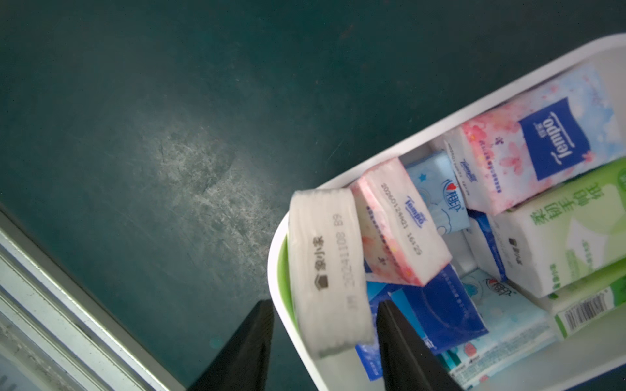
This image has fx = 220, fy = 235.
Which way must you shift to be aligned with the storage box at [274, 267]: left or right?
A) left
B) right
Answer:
A
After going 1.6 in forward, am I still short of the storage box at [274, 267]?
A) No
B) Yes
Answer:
A
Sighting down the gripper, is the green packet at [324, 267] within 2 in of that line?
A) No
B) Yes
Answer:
B
